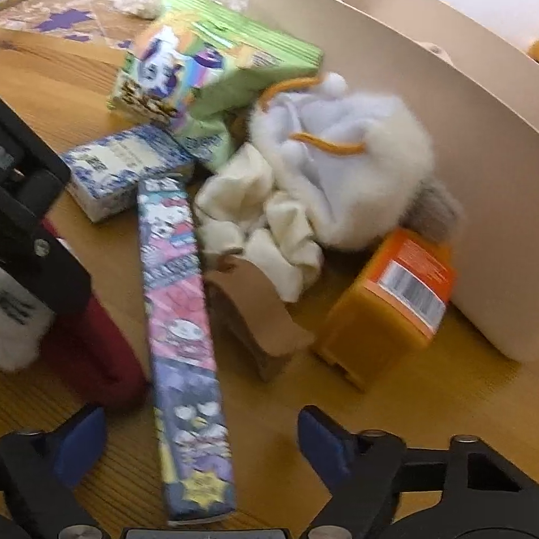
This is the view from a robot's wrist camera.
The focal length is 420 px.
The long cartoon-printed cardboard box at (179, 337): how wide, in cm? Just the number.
2.4
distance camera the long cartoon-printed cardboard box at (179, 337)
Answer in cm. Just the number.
15.9
